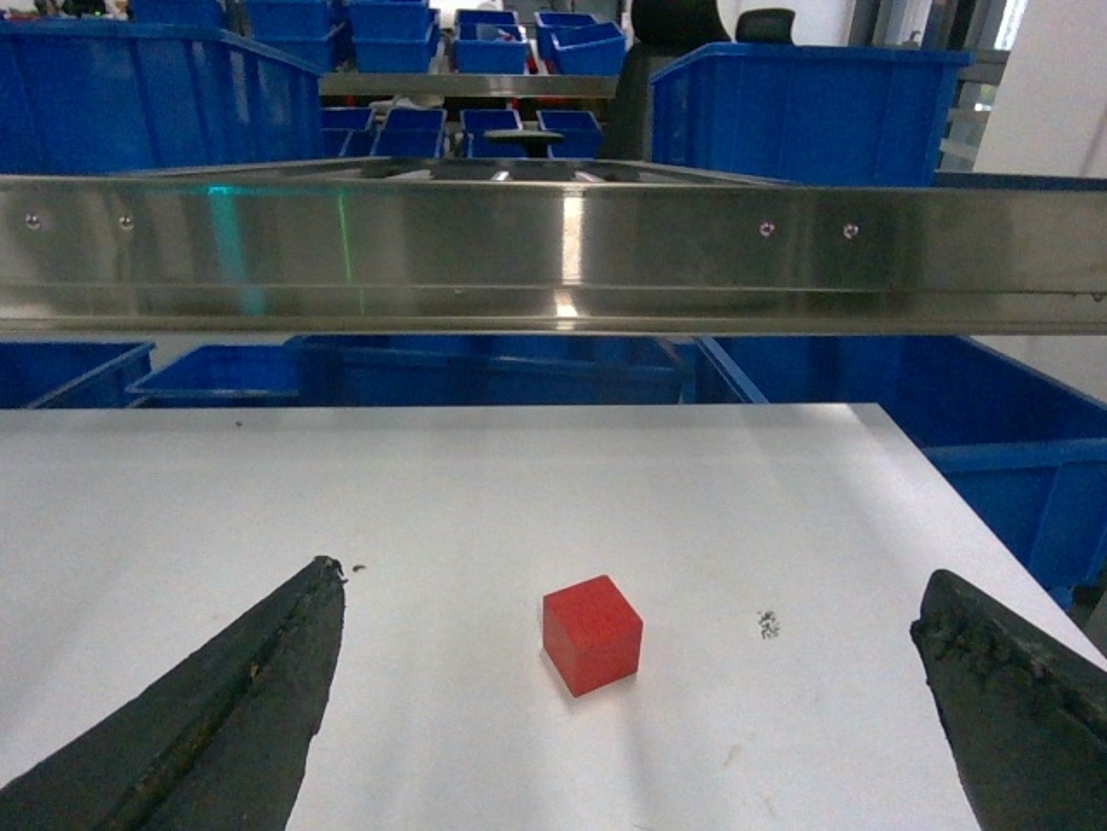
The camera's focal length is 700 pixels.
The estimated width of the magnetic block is 5 cm.
